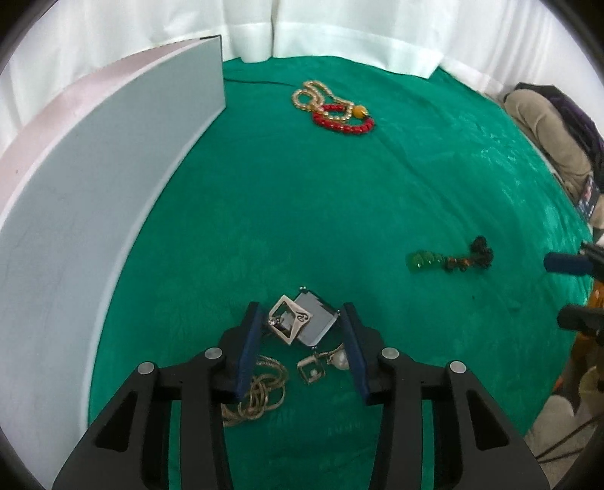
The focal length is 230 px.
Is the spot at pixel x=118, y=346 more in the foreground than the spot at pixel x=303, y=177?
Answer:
yes
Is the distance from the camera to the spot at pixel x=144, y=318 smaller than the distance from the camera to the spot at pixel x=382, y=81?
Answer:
yes
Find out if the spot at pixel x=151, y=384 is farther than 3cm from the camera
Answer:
yes
